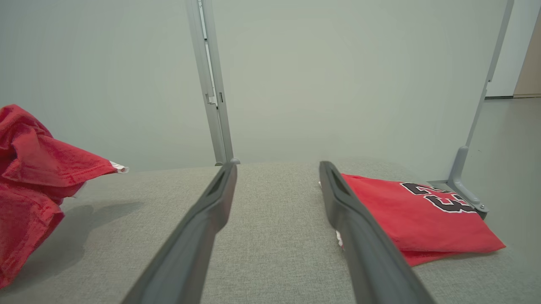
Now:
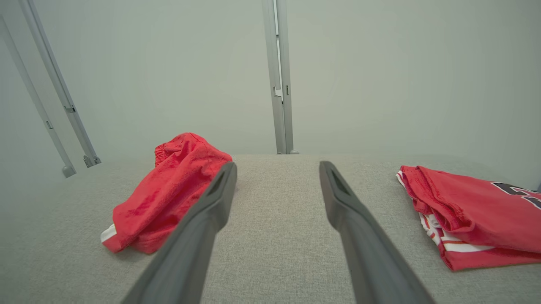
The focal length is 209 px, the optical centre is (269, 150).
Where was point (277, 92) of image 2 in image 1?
[211, 99]
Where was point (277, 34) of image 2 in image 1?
[205, 38]
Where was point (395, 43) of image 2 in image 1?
[321, 52]
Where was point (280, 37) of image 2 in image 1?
[208, 41]
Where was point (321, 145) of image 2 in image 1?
[260, 151]
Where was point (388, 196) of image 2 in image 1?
[309, 206]
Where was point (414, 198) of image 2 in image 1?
hidden
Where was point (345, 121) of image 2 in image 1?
[282, 127]
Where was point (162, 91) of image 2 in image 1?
[75, 100]
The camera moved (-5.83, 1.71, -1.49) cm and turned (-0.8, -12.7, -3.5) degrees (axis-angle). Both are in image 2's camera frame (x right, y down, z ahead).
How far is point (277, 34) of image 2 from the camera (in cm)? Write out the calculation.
In image 1: (205, 38)
Lens distortion: small
With the camera's turn undone = (205, 38) rotated by (0.8, 12.7, 3.5) degrees = (260, 36)
Shift in x = 260 − 277 = -17 px
Pixels from centre = 260 − 269 = -9 px
Depth = (focal length × move right − pixels from centre × move ahead) ÷ shift = (209 × (-5.83) − (-9) × (-1.49)) ÷ (-17) = (-1218.47 − 13.41) ÷ (-17) = -1231.88 ÷ (-17) = 72.5 cm
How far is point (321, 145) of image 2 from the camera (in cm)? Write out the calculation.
In image 1: (260, 151)
Lens distortion: small
With the camera's turn undone = (260, 151) rotated by (0.8, 12.7, 3.5) degrees = (307, 149)
Shift in x = 307 − 321 = -14 px
Pixels from centre = 307 − 269 = 38 px
Depth = (focal length × move right − pixels from centre × move ahead) ÷ shift = (209 × (-5.83) − 38 × (-1.49)) ÷ (-14) = (-1218.47 − (-56.62)) ÷ (-14) = -1161.85 ÷ (-14) = 83.0 cm
